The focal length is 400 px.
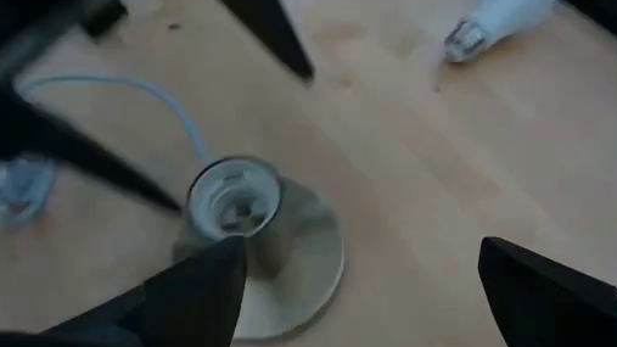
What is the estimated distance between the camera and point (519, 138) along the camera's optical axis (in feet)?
0.881

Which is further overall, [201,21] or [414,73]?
[201,21]

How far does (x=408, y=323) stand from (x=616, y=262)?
126 mm

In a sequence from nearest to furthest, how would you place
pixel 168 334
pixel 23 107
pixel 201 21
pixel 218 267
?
pixel 168 334 < pixel 218 267 < pixel 23 107 < pixel 201 21

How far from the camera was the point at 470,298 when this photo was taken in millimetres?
211

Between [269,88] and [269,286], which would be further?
[269,88]

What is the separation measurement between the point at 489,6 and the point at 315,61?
0.469 feet

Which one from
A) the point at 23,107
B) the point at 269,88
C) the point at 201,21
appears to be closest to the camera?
the point at 23,107

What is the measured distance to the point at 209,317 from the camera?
0.083 m

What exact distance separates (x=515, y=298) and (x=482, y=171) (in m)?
0.185

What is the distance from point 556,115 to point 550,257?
11.3 cm

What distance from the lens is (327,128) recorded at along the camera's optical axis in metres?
0.283

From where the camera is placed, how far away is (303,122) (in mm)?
287

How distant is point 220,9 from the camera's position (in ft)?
1.173

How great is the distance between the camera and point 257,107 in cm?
29.6

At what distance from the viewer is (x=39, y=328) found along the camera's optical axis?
0.219 meters

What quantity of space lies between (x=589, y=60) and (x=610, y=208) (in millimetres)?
137

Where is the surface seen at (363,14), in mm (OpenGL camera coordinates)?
(48, 138, -347)

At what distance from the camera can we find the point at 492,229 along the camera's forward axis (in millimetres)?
233

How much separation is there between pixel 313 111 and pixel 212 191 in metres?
0.134

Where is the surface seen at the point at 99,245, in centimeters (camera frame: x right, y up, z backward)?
(-12.7, -4.4, -24.4)

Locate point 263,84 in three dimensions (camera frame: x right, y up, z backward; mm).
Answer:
(-34, 68, -308)

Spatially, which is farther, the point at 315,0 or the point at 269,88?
the point at 315,0
